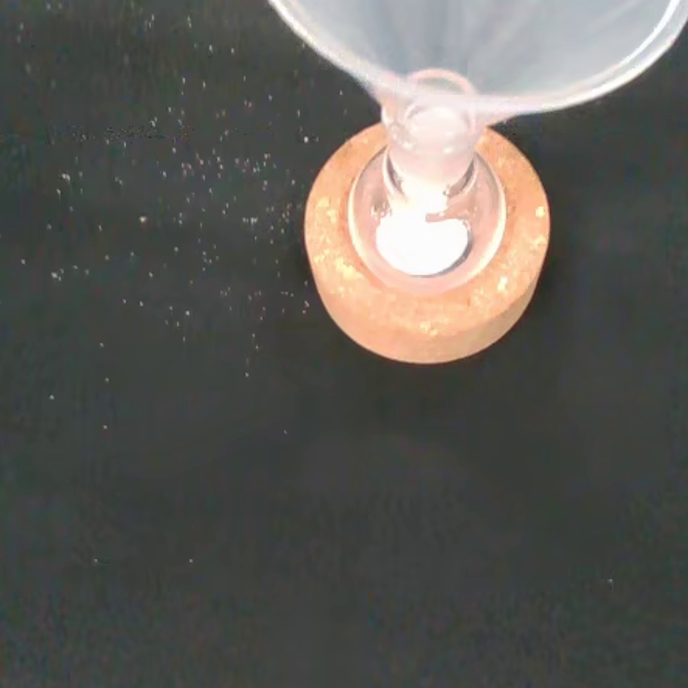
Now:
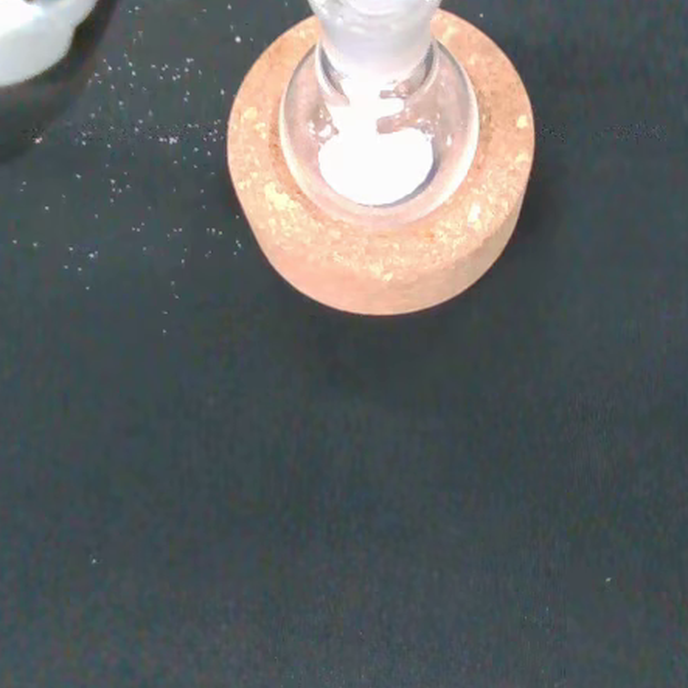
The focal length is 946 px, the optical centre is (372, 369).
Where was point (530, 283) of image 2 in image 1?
[546, 339]
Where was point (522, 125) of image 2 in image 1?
[540, 214]
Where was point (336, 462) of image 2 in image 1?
[388, 482]
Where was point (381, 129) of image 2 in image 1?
[429, 219]
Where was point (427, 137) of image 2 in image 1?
[467, 223]
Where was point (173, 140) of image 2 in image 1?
[253, 220]
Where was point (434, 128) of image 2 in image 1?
[471, 218]
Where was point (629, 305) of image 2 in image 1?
[627, 357]
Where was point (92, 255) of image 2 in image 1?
[188, 313]
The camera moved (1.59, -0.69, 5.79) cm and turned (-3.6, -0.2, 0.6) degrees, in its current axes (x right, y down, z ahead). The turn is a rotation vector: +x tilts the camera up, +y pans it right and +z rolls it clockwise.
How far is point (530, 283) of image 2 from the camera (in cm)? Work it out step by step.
Same point in image 1: (546, 339)
Lens distortion: small
Corrected for the turn = (546, 339) rotated by (3.6, 0.2, -0.6) degrees = (549, 277)
Parallax in x = 549 − 530 = 19 px
Pixels from centre = 549 − 372 = 177 px
Depth = (focal length × move right − pixels from centre × move ahead) / parallax = (946 × 1.59 − 177 × 5.79) / 19 = (1504.14 − 1024.83) / 19 = 479.31 / 19 = 25.2 cm
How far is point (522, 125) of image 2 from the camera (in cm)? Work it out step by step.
Same point in image 1: (540, 214)
Lens distortion: small
Corrected for the turn = (540, 214) rotated by (3.6, 0.2, -0.6) degrees = (544, 150)
Parallax in y = 150 − 125 = 25 px
Pixels from centre = 150 − 369 = -219 px
Depth = (focal length × move down − pixels from centre × move ahead) / parallax = (946 × (-0.69) − (-219) × 5.79) / 25 = (-652.74 − (-1268.01)) / 25 = 615.27 / 25 = 24.6 cm
